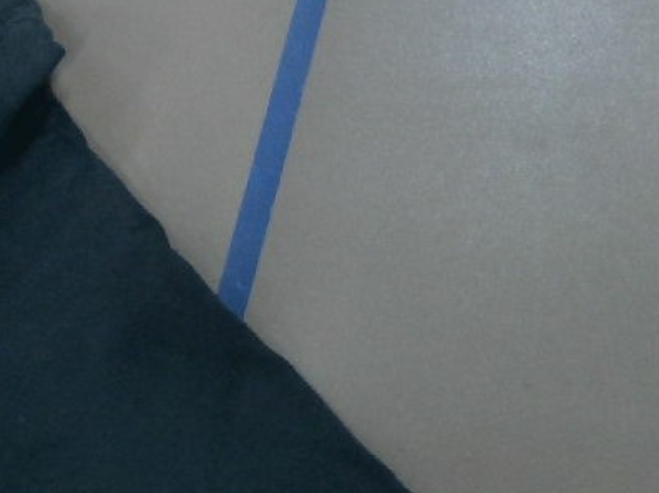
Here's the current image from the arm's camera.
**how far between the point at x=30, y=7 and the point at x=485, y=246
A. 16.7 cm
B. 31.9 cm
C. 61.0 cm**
A.

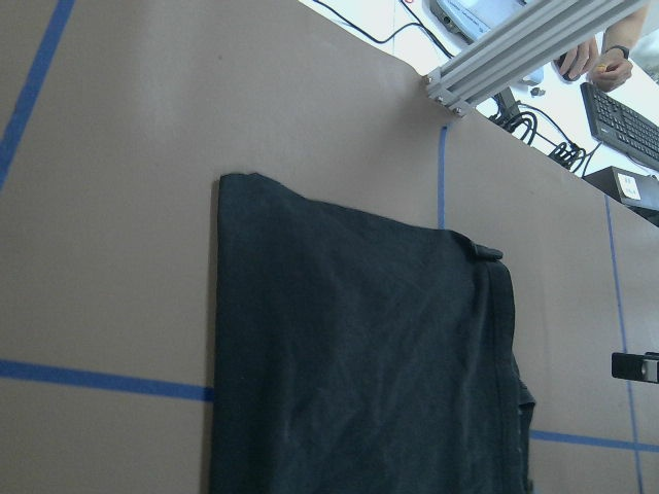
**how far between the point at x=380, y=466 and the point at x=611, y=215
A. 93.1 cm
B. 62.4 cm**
B.

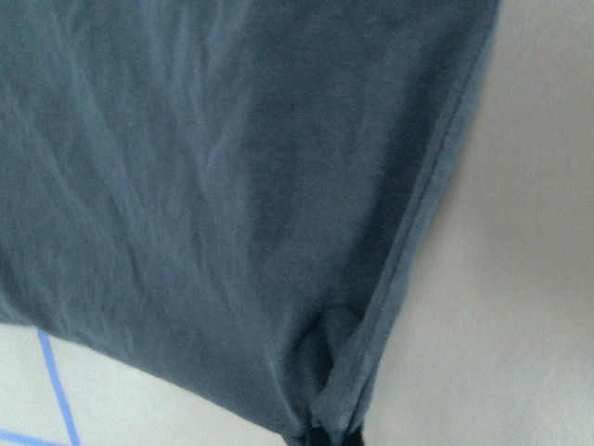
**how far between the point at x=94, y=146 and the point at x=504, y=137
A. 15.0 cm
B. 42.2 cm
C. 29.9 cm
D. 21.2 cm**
D.

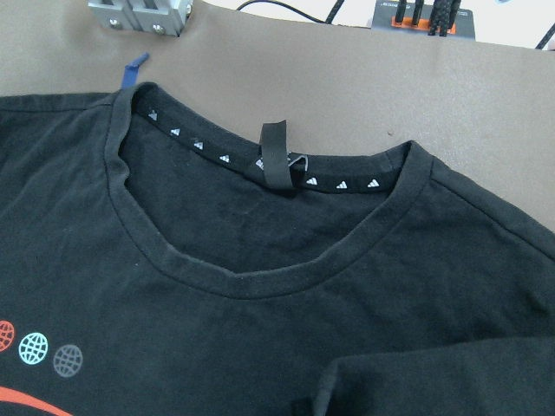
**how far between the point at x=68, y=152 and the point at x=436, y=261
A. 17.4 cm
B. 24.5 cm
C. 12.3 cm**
B.

